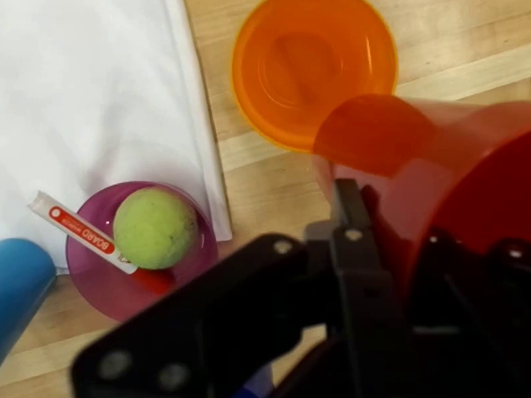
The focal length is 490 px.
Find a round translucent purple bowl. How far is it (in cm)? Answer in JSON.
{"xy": [112, 291], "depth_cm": 40.8}
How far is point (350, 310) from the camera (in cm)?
9.0
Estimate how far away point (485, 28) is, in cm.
40.2
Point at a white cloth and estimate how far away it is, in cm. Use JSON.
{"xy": [25, 83], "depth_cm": 40.3}
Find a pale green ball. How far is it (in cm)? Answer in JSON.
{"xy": [157, 232], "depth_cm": 36.3}
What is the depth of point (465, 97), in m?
0.413
